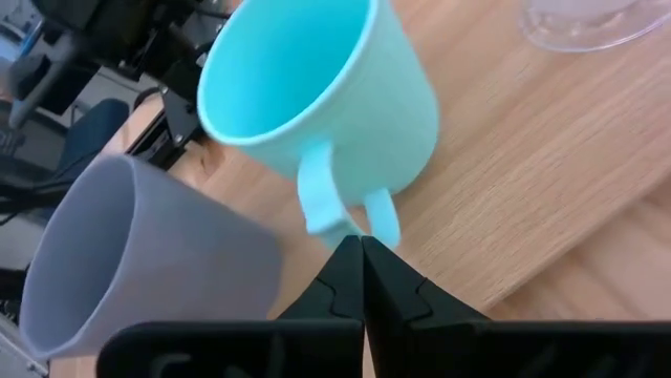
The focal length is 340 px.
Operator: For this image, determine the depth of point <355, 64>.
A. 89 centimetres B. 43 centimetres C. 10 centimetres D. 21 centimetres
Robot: C
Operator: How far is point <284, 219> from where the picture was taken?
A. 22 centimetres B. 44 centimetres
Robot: A
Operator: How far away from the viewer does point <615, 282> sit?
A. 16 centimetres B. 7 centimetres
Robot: A
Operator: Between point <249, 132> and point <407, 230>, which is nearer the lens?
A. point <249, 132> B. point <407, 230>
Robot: A
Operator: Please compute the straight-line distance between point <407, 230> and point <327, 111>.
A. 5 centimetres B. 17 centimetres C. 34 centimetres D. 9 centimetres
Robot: D
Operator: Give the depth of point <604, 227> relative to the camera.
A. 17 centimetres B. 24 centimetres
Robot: A
